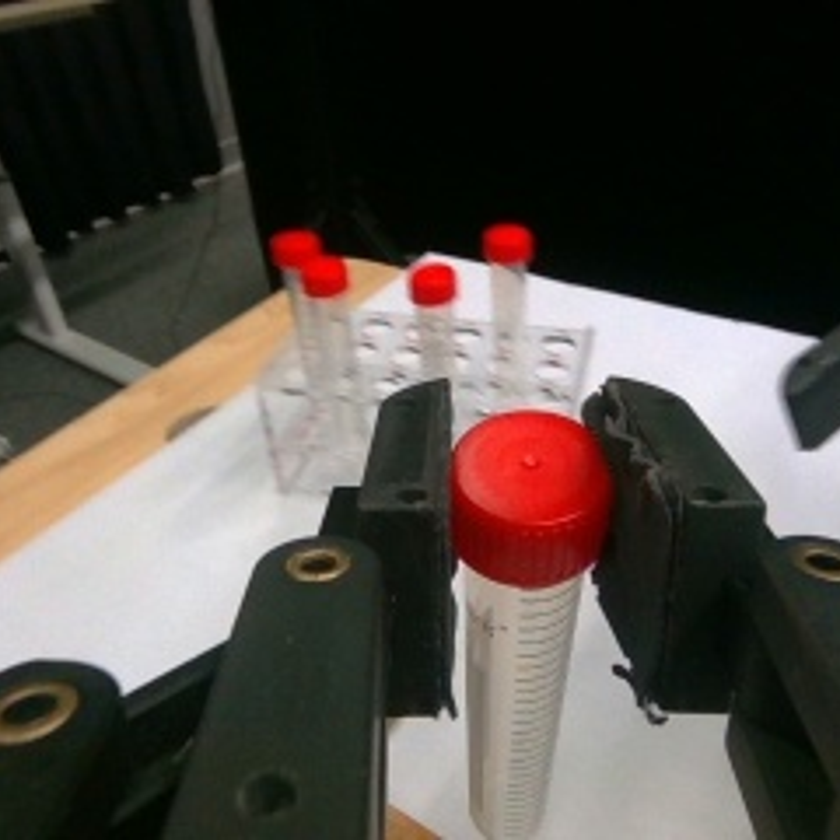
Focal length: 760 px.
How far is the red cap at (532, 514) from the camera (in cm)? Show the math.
Physical size ≈ 2.1 cm
Edges: (532, 411), (532, 586)
Apparent size = 586 − 411 = 175 px
Depth = focal length × physical size / apparent size = 760 × 2.1 / 175 = 9.1 cm
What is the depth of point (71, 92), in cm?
206.5
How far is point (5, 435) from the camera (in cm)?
148.2
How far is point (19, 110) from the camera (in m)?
1.96
